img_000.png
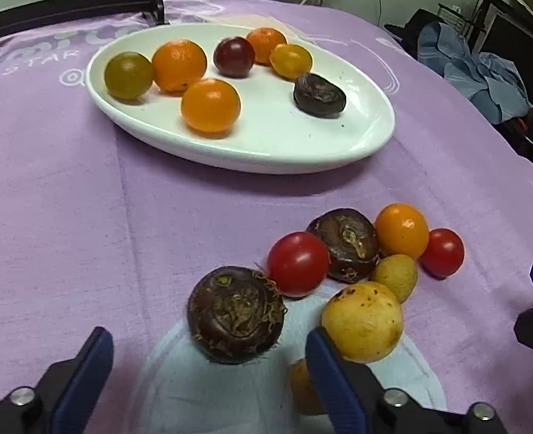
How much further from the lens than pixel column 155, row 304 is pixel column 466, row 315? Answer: roughly 0.039 m
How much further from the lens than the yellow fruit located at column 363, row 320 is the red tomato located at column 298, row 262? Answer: roughly 0.020 m
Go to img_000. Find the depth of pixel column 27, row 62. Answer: roughly 0.252 m
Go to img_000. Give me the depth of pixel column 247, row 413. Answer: roughly 0.119 m
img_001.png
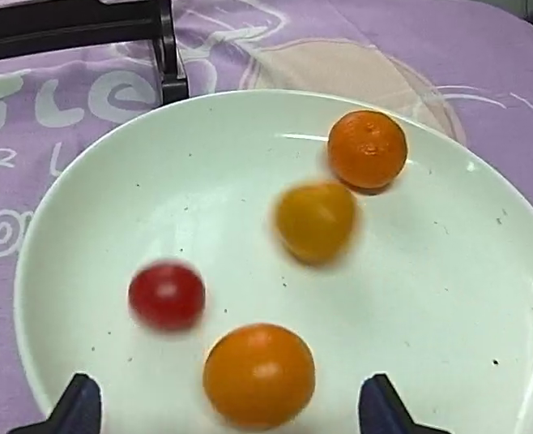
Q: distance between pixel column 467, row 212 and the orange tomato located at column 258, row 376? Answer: roughly 0.172 m
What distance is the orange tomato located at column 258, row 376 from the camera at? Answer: roughly 0.153 m
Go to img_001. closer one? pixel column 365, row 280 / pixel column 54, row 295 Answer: pixel column 54, row 295
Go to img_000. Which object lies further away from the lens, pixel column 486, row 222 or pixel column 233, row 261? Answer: pixel column 486, row 222
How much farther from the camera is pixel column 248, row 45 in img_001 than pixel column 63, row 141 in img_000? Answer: 0.180 m
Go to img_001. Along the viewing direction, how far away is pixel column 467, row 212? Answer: roughly 0.267 m
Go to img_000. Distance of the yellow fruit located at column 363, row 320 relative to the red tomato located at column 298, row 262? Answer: roughly 0.039 m
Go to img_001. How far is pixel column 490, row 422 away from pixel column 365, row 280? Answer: roughly 0.089 m
